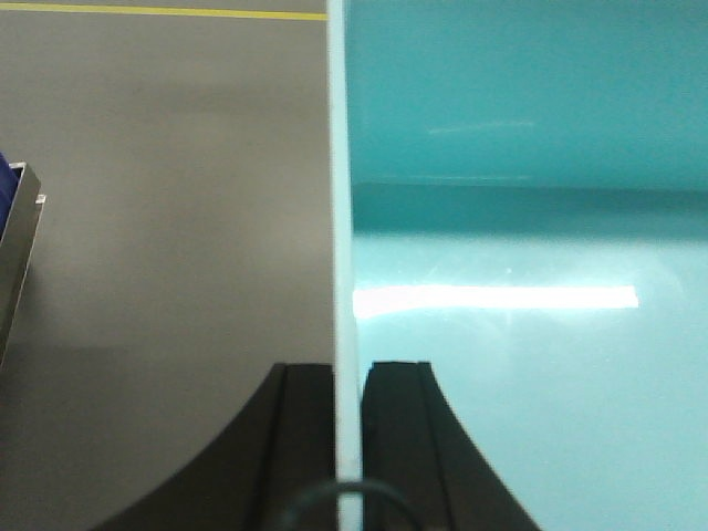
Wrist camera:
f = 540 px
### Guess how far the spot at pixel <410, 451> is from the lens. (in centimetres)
8.1 centimetres

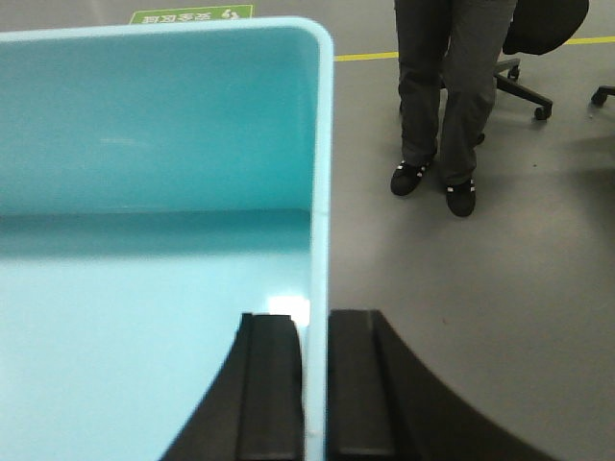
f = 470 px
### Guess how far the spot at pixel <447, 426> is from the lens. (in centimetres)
7.3 centimetres

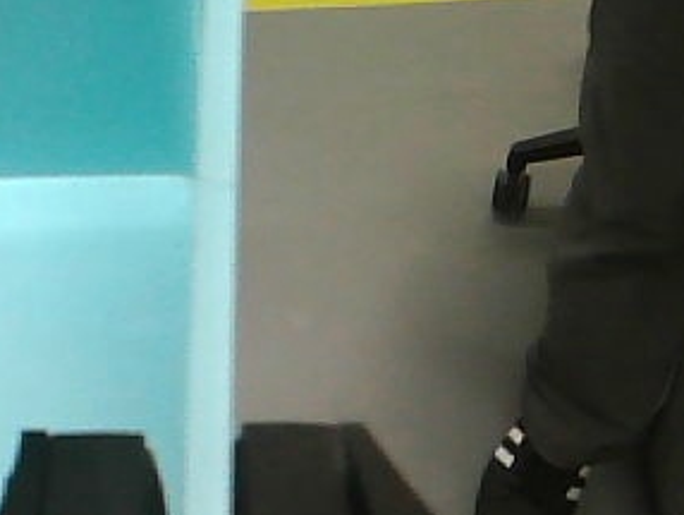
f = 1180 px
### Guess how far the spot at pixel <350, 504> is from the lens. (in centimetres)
10.2 centimetres

